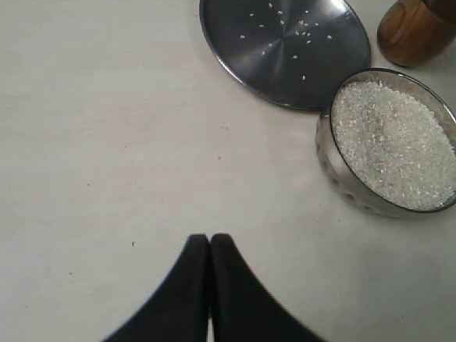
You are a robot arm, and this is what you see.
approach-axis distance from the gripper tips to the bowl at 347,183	7.6 inches.
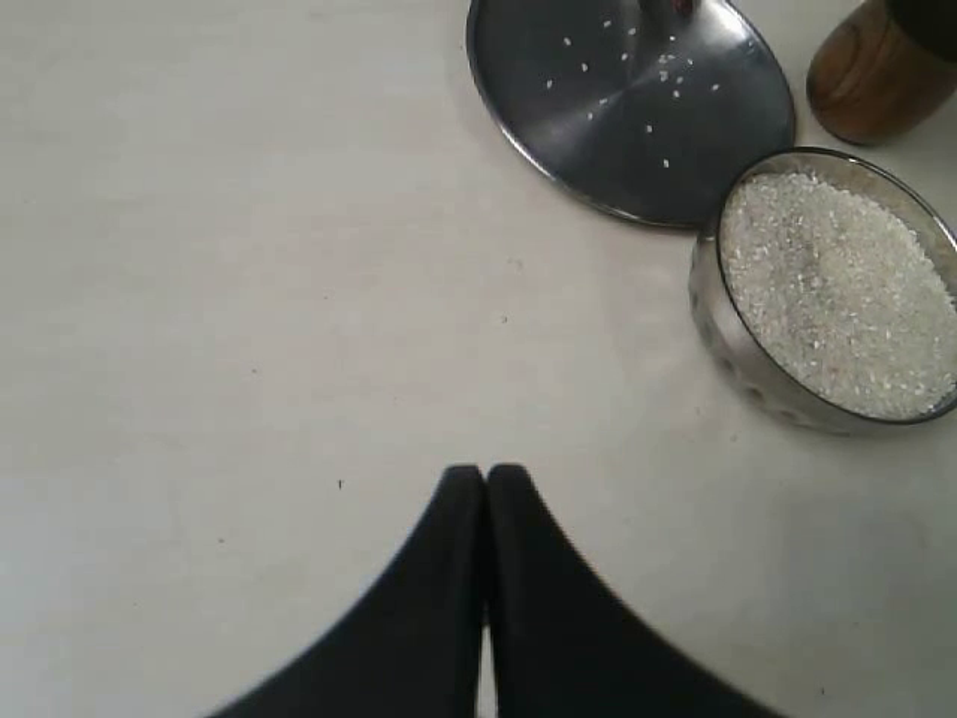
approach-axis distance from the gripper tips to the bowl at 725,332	7.9 inches.
